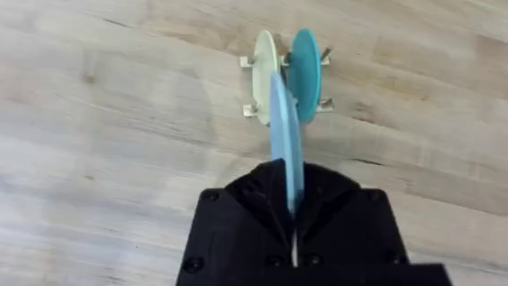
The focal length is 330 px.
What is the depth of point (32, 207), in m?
0.43
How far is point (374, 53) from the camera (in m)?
0.50
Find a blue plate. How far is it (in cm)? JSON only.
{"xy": [305, 56], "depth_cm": 40.0}
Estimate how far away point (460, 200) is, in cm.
51.3
